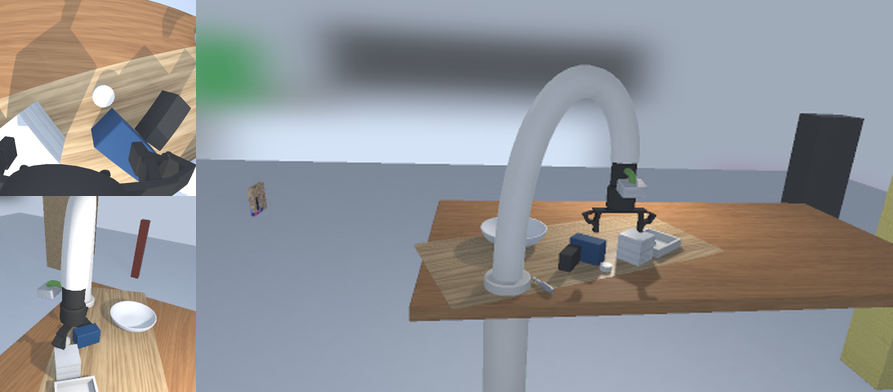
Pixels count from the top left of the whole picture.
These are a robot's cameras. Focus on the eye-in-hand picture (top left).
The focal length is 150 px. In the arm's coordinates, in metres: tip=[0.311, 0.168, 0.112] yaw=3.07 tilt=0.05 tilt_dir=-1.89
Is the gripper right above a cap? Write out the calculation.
Cap: pixel (103, 95)
Where the gripper would land: (75, 121)
Gap right in the image ~ 0.032 m
Gap up in the image ~ 0.034 m
Image right, in the arm's axes = (cos(yaw), sin(yaw)) = (cos(3.07), sin(3.07)) = (-0.997, 0.072)
Image up, in the arm's axes = (-sin(yaw), cos(yaw)) = (-0.072, -0.997)
Move = gap right * image right + gap up * image up = 0.032 * (-0.997, 0.072) + 0.034 * (-0.072, -0.997) = (-0.034, -0.032) m
New position = tip + move = (0.311, 0.168) + (-0.034, -0.032) = (0.277, 0.136) m
Distance to move = sqrt((-0.034)**2 + (-0.032)**2) = 0.047 m
Lined up (within 0.02 m)? 0.047 >= 0.02, so no
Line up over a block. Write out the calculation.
Block: pixel (116, 140)
Where the gripper would land: (75, 121)
Gap right in the image ~ 0.041 m
Gap up in the image ~ -0.001 m
Image right, in the arm's axes = (cos(yaw), sin(yaw)) = (cos(3.07), sin(3.07)) = (-0.997, 0.072)
Image up, in the arm's axes = (-sin(yaw), cos(yaw)) = (-0.072, -0.997)
Move = gap right * image right + gap up * image up = 0.041 * (-0.997, 0.072) + (-0.001) * (-0.072, -0.997) = (-0.041, 0.004) m
New position = tip + move = (0.311, 0.168) + (-0.041, 0.004) = (0.270, 0.172) m
Distance to move = sqrt((-0.041)**2 + 0.004**2) = 0.041 m
Lined up before the move (within 0.02 m)? 0.041 >= 0.02, so no
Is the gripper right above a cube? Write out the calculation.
Cube: pixel (31, 138)
Where the gripper would land: (75, 121)
Gap right in the image ~ -0.036 m
Gap up in the image ~ 0.002 m
Image right, in the arm's axes = (cos(yaw), sin(yaw)) = (cos(3.07), sin(3.07)) = (-0.997, 0.072)
Image up, in the arm's axes = (-sin(yaw), cos(yaw)) = (-0.072, -0.997)
Move = gap right * image right + gap up * image up = -0.036 * (-0.997, 0.072) + 0.002 * (-0.072, -0.997) = (0.036, -0.005) m
New position = tip + move = (0.311, 0.168) + (0.036, -0.005) = (0.347, 0.163) m
Distance to move = sqrt(0.036**2 + (-0.005)**2) = 0.036 m
Lined up (within 0.02 m)? 0.036 >= 0.02, so no
